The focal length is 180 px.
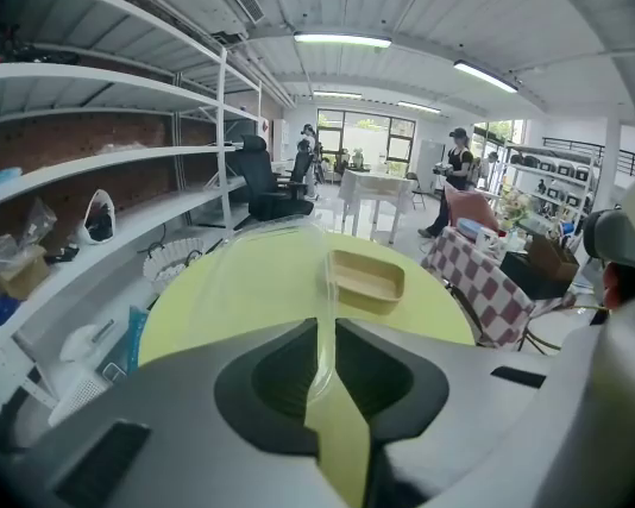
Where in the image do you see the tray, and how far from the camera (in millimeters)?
(366, 278), 388 millimeters

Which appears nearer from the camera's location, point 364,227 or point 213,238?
point 213,238

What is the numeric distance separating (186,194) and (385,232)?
2.561 m

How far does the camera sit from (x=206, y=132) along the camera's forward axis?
191.4 cm

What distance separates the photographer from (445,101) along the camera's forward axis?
3.029 metres

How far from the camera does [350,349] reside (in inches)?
2.89

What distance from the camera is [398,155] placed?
490.2cm

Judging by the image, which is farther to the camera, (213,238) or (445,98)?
(445,98)

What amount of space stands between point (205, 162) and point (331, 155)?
13.675ft

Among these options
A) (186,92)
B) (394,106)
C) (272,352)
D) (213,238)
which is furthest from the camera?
(394,106)

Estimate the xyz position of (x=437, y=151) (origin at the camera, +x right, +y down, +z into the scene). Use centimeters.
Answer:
(393.3, -326.9, 462.3)

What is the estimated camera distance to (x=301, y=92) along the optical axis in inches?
160.78

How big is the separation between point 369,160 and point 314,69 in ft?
10.185

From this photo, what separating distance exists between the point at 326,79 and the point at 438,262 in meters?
4.654

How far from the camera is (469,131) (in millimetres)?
4191

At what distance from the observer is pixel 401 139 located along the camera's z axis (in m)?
4.668

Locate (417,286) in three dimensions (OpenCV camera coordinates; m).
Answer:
(0.229, 0.078, 0.380)

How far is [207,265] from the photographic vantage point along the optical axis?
39.8 cm
